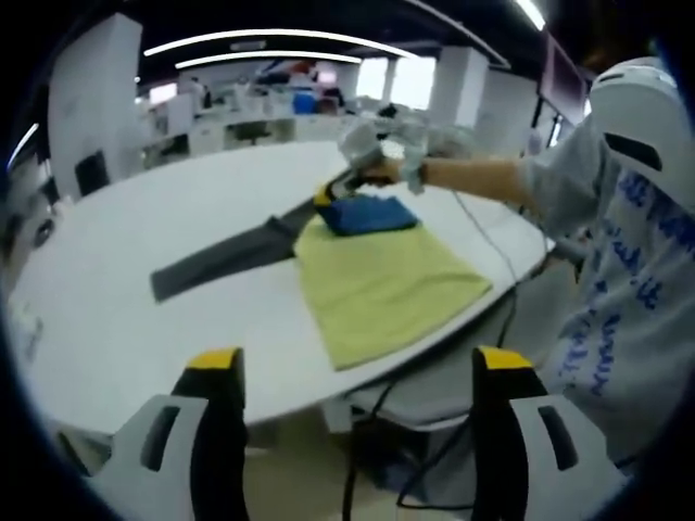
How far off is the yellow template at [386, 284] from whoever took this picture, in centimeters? Approximately 41.2 centimeters
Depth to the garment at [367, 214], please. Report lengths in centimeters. Approximately 58.8 centimeters
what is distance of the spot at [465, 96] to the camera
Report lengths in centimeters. Approximately 316.9 centimeters
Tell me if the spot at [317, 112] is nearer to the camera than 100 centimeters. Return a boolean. False
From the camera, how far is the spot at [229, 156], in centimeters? Approximately 87.9 centimeters
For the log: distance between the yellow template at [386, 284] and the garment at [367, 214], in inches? Approximately 9.4 inches
